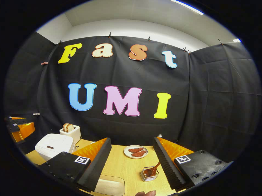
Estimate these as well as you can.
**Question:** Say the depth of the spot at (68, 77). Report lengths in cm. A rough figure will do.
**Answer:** 75 centimetres

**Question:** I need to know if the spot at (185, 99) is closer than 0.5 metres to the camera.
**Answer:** no

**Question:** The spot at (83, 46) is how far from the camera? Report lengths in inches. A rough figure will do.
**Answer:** 30 inches

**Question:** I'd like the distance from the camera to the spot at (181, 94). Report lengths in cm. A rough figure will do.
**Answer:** 89 centimetres

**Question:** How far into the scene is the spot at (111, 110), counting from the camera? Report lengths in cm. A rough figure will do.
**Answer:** 83 centimetres

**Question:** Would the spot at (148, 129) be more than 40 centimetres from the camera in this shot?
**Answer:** yes

